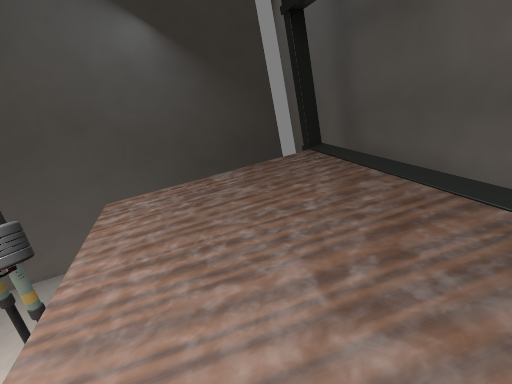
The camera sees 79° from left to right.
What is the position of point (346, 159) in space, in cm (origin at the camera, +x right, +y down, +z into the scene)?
(30.1, -10.8, 104.0)

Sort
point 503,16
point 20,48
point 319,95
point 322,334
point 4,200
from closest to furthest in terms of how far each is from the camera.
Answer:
point 322,334
point 503,16
point 319,95
point 20,48
point 4,200

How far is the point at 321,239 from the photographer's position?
1.941 feet

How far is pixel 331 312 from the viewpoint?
16.14 inches

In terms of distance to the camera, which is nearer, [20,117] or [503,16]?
[503,16]

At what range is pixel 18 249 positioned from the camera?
657 mm

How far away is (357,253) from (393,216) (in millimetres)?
149

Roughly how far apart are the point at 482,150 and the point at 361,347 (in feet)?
2.83

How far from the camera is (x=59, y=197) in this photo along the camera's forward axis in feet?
8.79

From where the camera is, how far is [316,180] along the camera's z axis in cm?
91.6

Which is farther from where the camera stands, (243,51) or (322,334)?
(243,51)

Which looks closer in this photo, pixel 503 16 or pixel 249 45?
pixel 503 16

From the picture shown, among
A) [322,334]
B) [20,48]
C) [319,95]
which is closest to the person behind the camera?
[322,334]

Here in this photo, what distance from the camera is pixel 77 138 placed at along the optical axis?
2.60 meters

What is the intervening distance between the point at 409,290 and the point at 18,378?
0.53 metres

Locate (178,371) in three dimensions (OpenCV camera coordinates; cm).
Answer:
(-9.2, 21.3, 37.1)

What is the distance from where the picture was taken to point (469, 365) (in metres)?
0.31

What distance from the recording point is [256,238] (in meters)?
0.65

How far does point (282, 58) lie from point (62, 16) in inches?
66.92

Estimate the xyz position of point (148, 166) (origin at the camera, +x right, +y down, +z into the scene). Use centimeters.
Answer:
(-96.6, -22.9, 281.1)

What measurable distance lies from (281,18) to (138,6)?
1238 mm

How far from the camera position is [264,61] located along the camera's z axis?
2848 mm

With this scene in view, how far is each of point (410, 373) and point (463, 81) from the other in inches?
36.64
